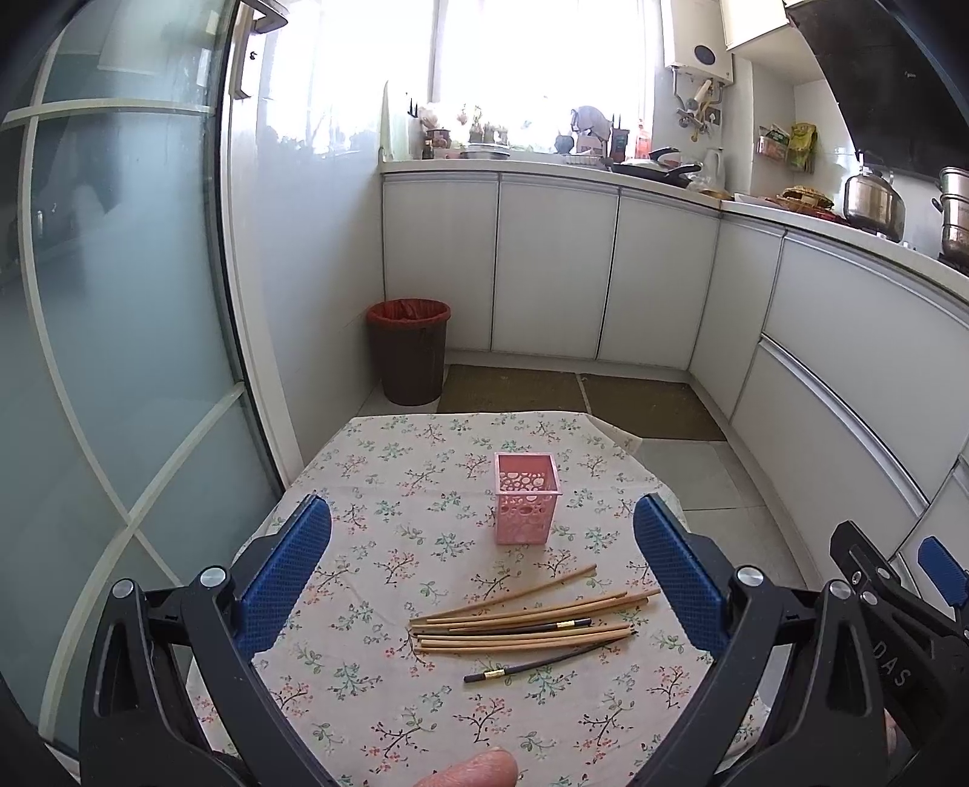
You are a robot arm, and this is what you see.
Could you estimate how far the wooden chopstick seen at (590, 569) is from the camera in millimetres?
Answer: About 429 mm.
Could you estimate how far the brown bin seen at (409, 329) is from the camera in millimetres?
Answer: About 1071 mm.
Could you estimate how far the pink lattice holder seen at (526, 479) is from the camera in millimetres?
Answer: About 488 mm.
Could you tell me the width of the pink lattice holder seen at (526, 479) in millimetres?
Answer: Somewhere near 72 mm.
